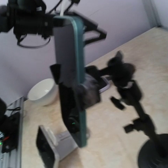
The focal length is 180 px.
In this image, is the phone seen at (70, 63) over 40 cm away from the camera? True or false?
False

please estimate depth for the spot at (125, 115)
~47.1 cm

Can you see whether the spot at (50, 149) or the spot at (157, 59) is farther from the camera?
The spot at (157, 59)

Give me the range from the camera to the spot at (78, 107).
~17.2 cm

Is the spot at (21, 154) or the spot at (165, 146) the nearer one?
The spot at (165, 146)

please estimate depth for the spot at (86, 44)
~38.8 cm

What distance separates the phone seen at (70, 63) from the spot at (50, 149)?
~30.3 cm

